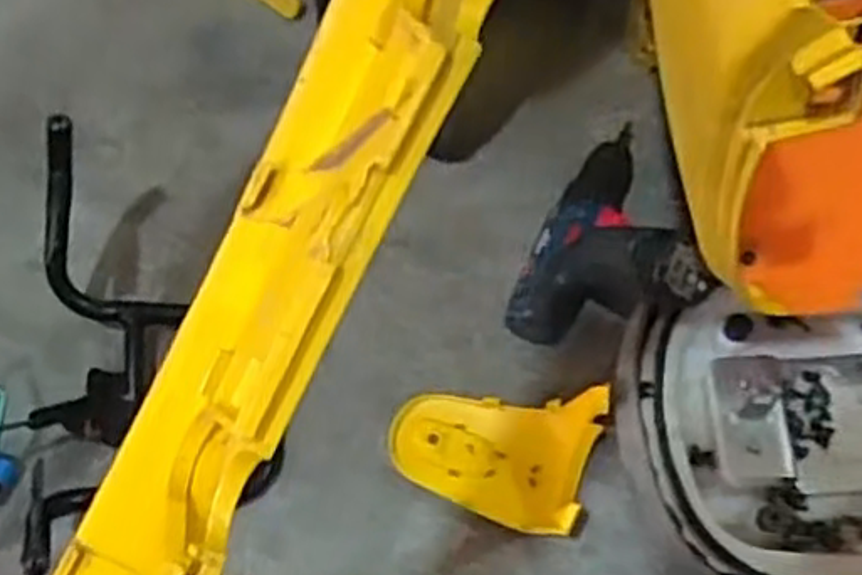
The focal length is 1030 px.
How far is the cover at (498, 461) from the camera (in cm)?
78.4
